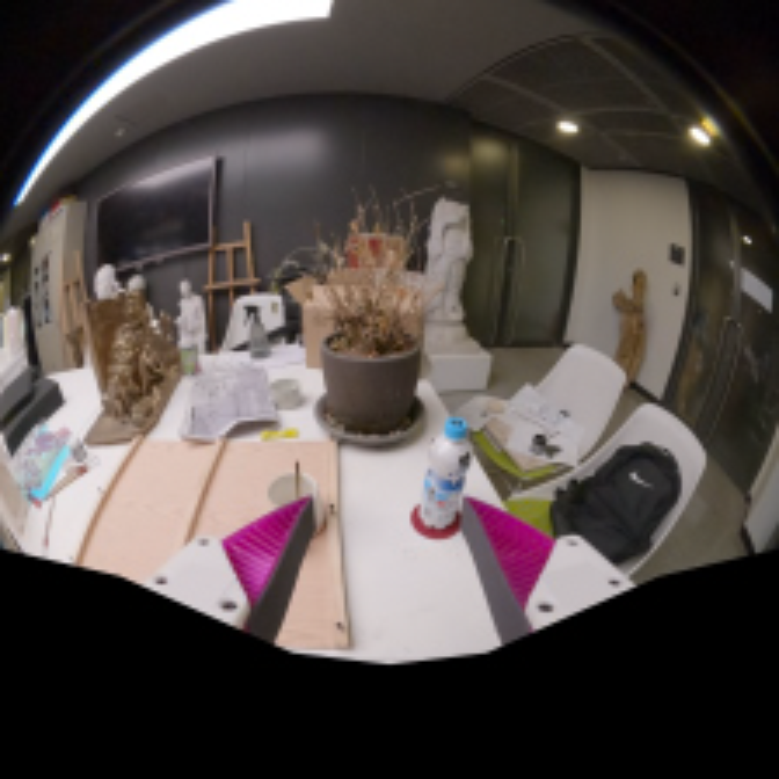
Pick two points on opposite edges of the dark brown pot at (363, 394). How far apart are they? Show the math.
True span: about 18.9 cm
Edge pixels: (325, 384), (412, 391)
Span in the image = sqrt((412 - 325)^2 + (391 - 384)^2) = 87 px
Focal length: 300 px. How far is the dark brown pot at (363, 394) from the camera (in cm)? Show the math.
Depth = focal length * true span / span in the image = 300 * 18.9 / 87 = 65.2 cm
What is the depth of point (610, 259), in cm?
271.2
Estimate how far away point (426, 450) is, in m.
0.67
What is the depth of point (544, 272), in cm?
320.3
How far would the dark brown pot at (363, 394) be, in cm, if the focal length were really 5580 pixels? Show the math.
Depth = focal length * true span / span in the image = 5580 * 18.9 / 87 = 1212.2 cm
